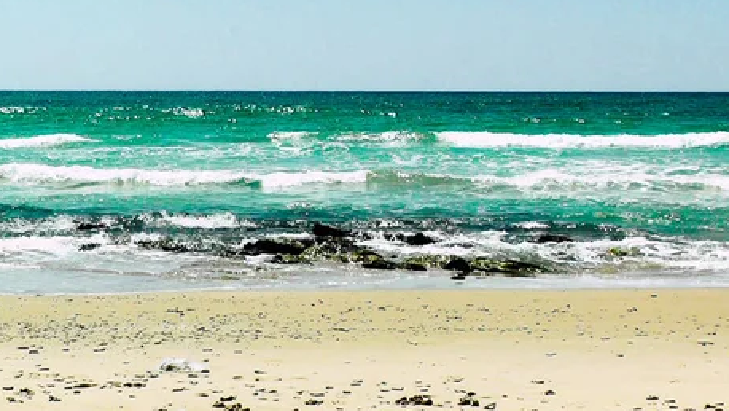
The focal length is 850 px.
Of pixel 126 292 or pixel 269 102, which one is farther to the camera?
pixel 269 102

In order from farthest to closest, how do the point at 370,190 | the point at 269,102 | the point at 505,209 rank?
the point at 269,102, the point at 370,190, the point at 505,209

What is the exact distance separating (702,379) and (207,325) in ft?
14.4

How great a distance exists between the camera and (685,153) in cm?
3080

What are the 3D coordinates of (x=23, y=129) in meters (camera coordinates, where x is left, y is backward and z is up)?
(16.76, -40.90, 3.70)

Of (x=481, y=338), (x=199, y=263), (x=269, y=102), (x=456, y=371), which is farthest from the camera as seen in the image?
(x=269, y=102)

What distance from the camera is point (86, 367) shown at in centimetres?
640

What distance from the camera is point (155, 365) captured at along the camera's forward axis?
21.2 feet

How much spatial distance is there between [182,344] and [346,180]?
1566 cm

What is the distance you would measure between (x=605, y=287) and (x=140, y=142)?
27080 millimetres

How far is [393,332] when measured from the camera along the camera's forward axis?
8080mm

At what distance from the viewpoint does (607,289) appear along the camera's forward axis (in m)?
10.7

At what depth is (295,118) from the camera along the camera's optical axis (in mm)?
49620

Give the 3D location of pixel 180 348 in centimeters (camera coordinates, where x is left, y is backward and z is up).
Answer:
(157, -721, -121)

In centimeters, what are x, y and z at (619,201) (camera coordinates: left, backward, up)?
(-559, -1897, 9)

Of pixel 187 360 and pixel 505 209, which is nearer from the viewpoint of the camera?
pixel 187 360

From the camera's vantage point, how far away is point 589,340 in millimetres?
7842

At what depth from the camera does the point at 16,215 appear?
16205 millimetres

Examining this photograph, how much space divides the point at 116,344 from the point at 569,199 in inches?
548

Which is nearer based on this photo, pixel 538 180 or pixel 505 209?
pixel 505 209

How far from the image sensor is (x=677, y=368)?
261 inches

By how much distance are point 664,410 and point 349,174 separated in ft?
60.4

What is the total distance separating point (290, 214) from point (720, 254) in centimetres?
799
